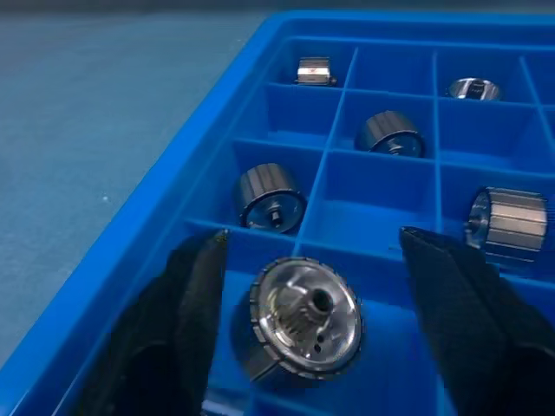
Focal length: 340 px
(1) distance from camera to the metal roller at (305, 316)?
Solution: approx. 11.2 cm
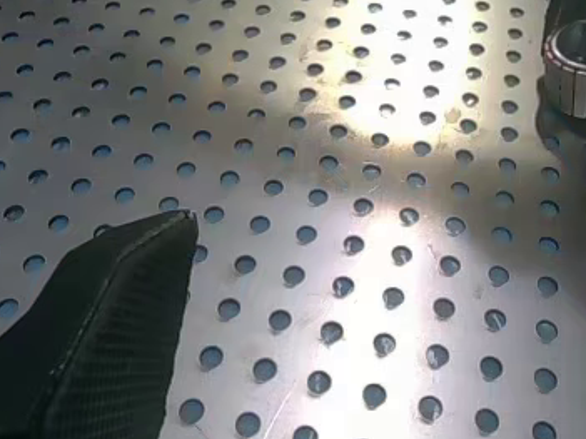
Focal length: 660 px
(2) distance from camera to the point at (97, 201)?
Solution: approx. 22.0 cm
